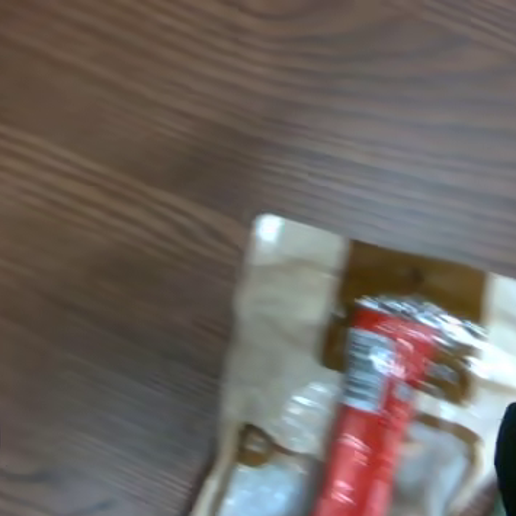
<question>If the gripper moves 10 inches in the direction it points, is it still short of the packet at pixel (314, 269), or not?</question>
<answer>No</answer>
<question>Tell me the sideways distance I'd have to cover to line up with the packet at pixel (314, 269). (Unit: inches) Answer in a sentence.</question>
<answer>The side-to-side move that centers the gripper on the packet at pixel (314, 269) is 1.5 inches right.</answer>
